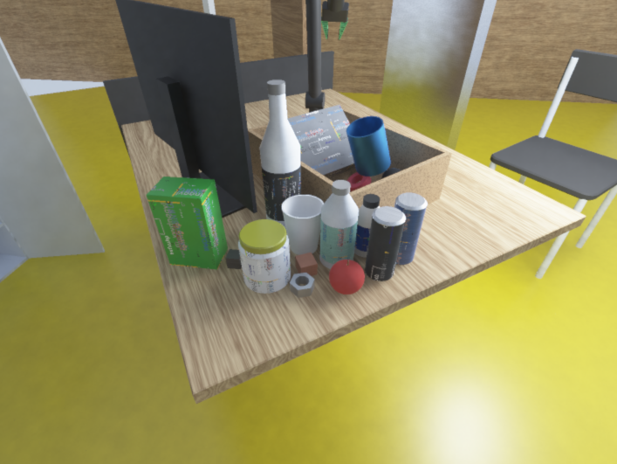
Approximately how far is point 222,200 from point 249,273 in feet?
1.004

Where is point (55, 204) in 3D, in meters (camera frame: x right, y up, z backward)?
(-1.178, 0.125, -1.580)

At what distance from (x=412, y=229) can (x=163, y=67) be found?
589 millimetres

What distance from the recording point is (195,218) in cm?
58.4

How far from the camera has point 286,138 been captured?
2.029 ft

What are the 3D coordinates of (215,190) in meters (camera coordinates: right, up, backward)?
(-0.167, 0.073, -0.614)

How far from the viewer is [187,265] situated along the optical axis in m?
0.661

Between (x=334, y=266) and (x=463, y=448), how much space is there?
0.881 metres

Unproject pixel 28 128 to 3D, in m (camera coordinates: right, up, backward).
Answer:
(-1.123, 0.415, -1.360)

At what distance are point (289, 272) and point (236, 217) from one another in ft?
0.802

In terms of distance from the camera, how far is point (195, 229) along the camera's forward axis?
0.601 metres

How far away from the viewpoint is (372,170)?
2.667ft

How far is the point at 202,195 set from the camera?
566 mm

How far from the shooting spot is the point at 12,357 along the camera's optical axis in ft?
4.276

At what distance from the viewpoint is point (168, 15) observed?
1.930 feet

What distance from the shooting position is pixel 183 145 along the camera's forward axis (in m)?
0.732

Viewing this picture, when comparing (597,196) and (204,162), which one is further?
(597,196)

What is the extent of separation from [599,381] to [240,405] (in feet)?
4.129

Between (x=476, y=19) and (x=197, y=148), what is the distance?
1953 mm
